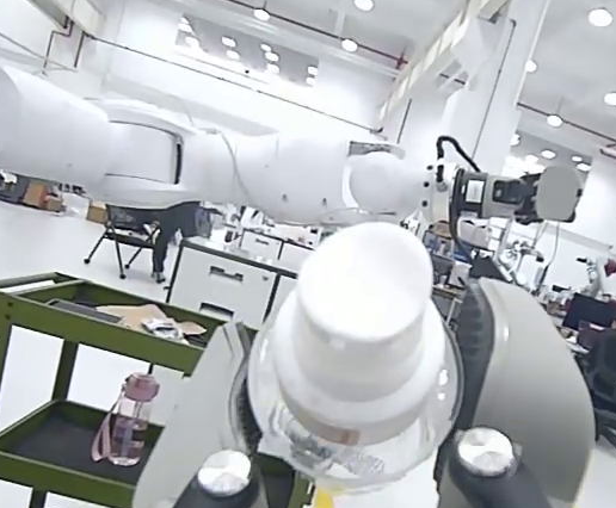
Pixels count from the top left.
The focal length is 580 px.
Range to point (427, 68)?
5.99 meters.
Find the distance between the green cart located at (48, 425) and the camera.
1.39 meters.
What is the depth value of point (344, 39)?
6.81 meters.
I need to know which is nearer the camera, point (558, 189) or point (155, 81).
Point (558, 189).
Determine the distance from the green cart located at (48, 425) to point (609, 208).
6.19 meters.
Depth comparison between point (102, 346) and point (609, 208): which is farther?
Point (609, 208).
